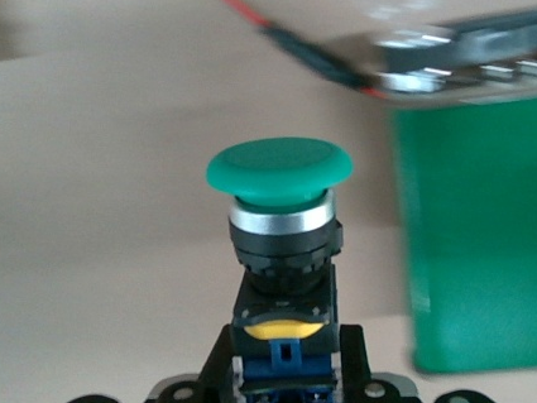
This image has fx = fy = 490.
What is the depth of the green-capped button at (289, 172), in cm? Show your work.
Physical size: about 3.7 cm
Edges: (206, 172), (350, 172)
Apparent size = 350 - 206 = 144 px
Depth = focal length * physical size / apparent size = 490 * 3.7 / 144 = 12.6 cm
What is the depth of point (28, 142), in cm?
27.9
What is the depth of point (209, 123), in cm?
27.2
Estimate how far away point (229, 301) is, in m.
0.33
